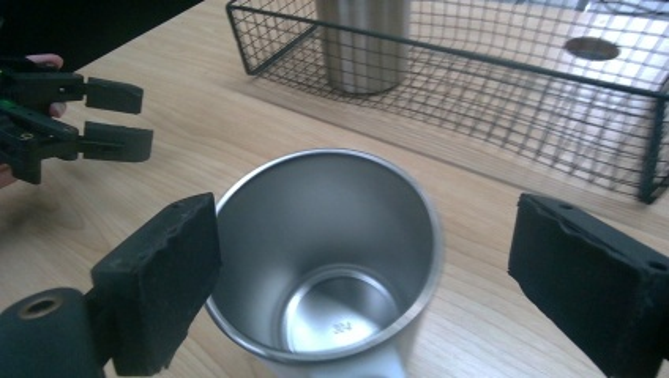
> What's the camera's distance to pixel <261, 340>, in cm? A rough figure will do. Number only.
16
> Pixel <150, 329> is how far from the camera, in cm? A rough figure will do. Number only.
6
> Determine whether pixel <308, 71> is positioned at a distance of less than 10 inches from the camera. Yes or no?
no
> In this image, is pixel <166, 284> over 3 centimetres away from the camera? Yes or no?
yes
